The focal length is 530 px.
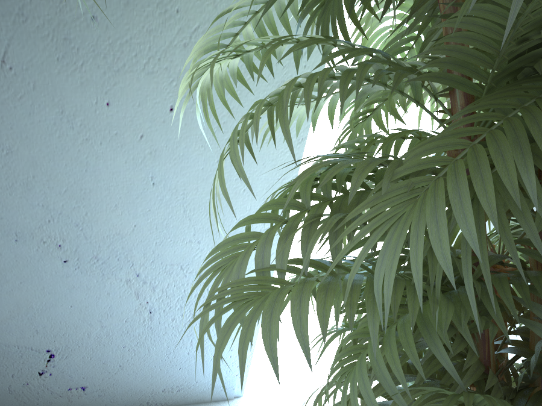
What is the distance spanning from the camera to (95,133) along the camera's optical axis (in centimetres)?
143

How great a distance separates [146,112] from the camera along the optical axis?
1424 mm

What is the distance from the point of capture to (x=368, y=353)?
0.52 meters

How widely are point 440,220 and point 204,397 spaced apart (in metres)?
2.24

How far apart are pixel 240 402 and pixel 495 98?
2.21m

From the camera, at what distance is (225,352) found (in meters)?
2.23

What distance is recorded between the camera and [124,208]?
5.29 ft

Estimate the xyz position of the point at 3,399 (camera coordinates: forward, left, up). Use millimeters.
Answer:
(2084, 1046, -767)

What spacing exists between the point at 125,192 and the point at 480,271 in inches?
47.1

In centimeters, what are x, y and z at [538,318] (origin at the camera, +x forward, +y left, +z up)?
(61, -31, -13)

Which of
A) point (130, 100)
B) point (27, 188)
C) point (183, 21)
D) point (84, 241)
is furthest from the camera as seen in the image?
point (84, 241)

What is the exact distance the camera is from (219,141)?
1.54m

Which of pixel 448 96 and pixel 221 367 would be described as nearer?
pixel 448 96

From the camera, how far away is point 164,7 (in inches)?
49.5

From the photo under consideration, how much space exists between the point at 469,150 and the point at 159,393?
2160 mm

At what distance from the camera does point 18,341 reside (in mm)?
1888

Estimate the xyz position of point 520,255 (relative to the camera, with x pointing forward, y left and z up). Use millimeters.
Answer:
(787, -369, -77)

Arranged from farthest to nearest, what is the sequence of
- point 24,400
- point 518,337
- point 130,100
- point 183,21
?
point 518,337, point 24,400, point 130,100, point 183,21

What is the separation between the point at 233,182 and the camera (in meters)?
1.65

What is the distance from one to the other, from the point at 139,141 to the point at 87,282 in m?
0.59

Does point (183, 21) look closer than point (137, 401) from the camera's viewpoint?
Yes

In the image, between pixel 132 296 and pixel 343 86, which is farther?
pixel 132 296

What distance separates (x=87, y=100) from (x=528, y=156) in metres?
1.17
